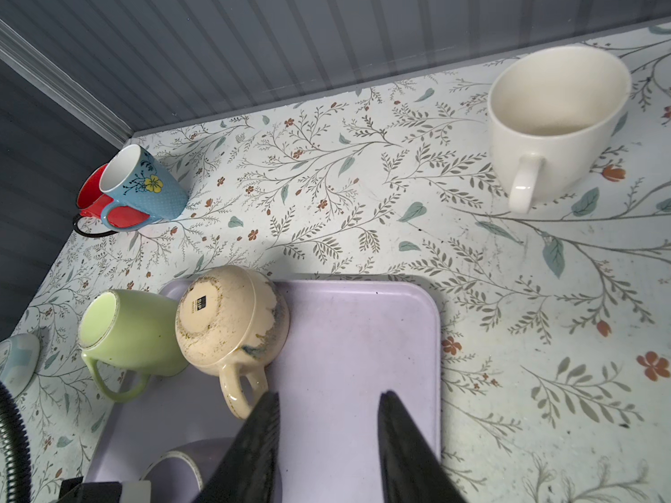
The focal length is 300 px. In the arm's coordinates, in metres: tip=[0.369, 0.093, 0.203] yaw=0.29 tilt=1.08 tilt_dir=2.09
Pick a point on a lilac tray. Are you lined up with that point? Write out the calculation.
Lilac tray: at (364, 337)
Where the gripper would land if lowered vertically: (419, 427)
Offset right in the picture ~ -0.041 m
Offset up in the picture ~ 0.071 m
Picture right, in the arm's axes = (cos(yaw), sin(yaw)) = (cos(0.29), sin(0.29)) = (0.958, 0.286)
Picture up, in the arm's axes = (-sin(yaw), cos(yaw)) = (-0.286, 0.958)
Move = offset right * picture right + offset up * picture up = -0.041 * (0.958, 0.286) + 0.071 * (-0.286, 0.958) = (-0.060, 0.056) m
New position = tip + move = (0.369, 0.093) + (-0.060, 0.056) = (0.309, 0.149) m
Length of the move = sqrt((-0.060)**2 + 0.056**2) = 0.082 m
Lined up (within 0.02 m)? 0.082 >= 0.02, so no
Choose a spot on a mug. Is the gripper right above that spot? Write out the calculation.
Mug: at (559, 96)
Where the gripper would land if lowered vertically: (419, 427)
Offset right in the picture ~ 0.160 m
Offset up in the picture ~ 0.213 m
Picture right, in the arm's axes = (cos(yaw), sin(yaw)) = (cos(0.29), sin(0.29)) = (0.958, 0.286)
Picture up, in the arm's axes = (-sin(yaw), cos(yaw)) = (-0.286, 0.958)
Move = offset right * picture right + offset up * picture up = 0.160 * (0.958, 0.286) + 0.213 * (-0.286, 0.958) = (0.092, 0.250) m
New position = tip + move = (0.369, 0.093) + (0.092, 0.250) = (0.461, 0.343) m
Length of the move = sqrt(0.092**2 + 0.250**2) = 0.266 m
Lined up (within 0.02 m)? 0.266 >= 0.02, so no
